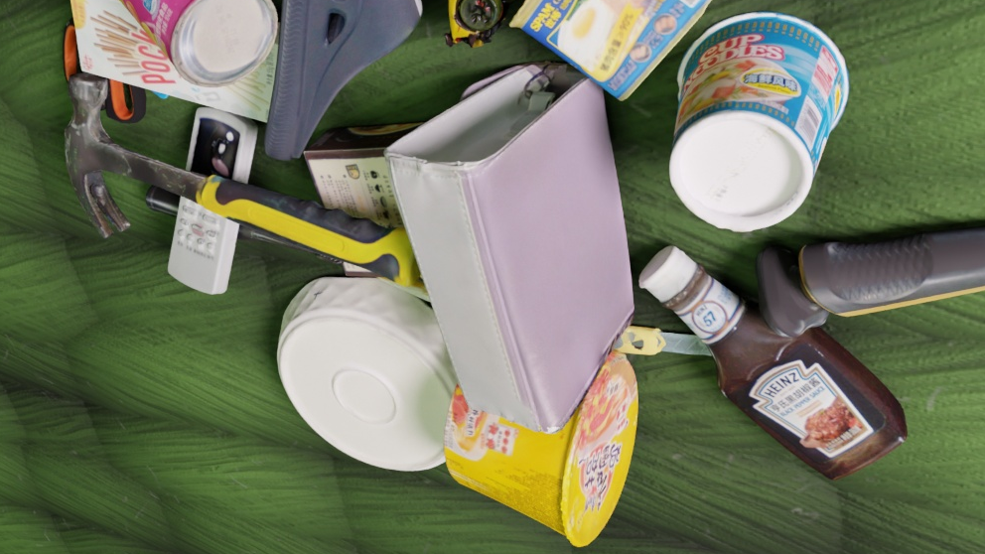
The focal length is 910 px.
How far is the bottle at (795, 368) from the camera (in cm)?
62.4
